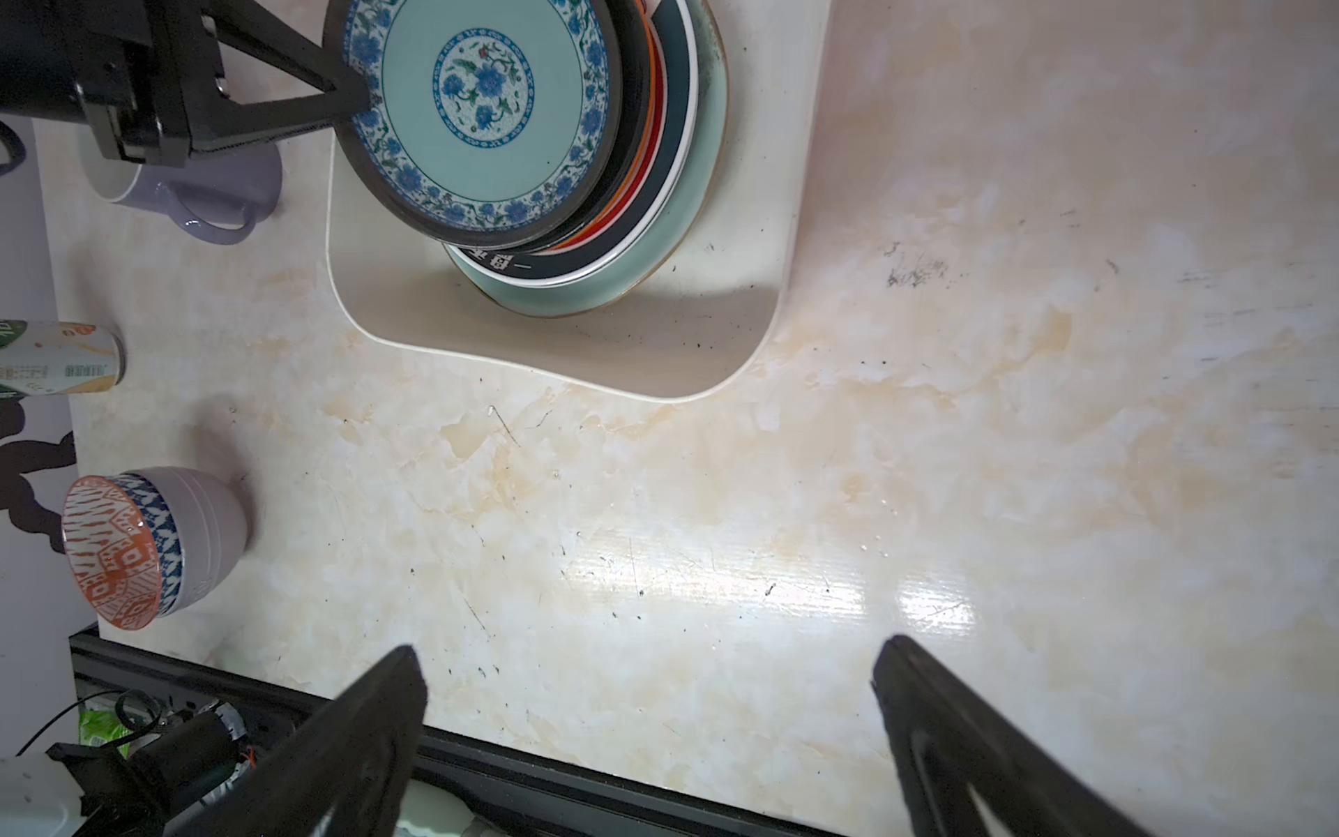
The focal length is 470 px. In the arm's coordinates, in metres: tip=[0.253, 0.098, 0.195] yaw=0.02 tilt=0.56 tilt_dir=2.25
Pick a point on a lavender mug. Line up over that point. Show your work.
Lavender mug: at (197, 190)
Where the gripper would land: (765, 480)
Offset right in the image ~ -0.389 m
Offset up in the image ~ 0.184 m
Image right, in the arm's axes = (cos(yaw), sin(yaw)) = (cos(0.02), sin(0.02)) = (1.000, 0.020)
Image up, in the arm's axes = (-sin(yaw), cos(yaw)) = (-0.020, 1.000)
Move = offset right * image right + offset up * image up = -0.389 * (1.000, 0.020) + 0.184 * (-0.020, 1.000) = (-0.393, 0.176) m
Goal = tip + move = (0.253, 0.098) + (-0.393, 0.176) = (-0.140, 0.274) m
Length of the move = sqrt((-0.393)**2 + 0.176**2) = 0.431 m
Lined up before moving (within 0.02 m)? 0.431 >= 0.02, so no
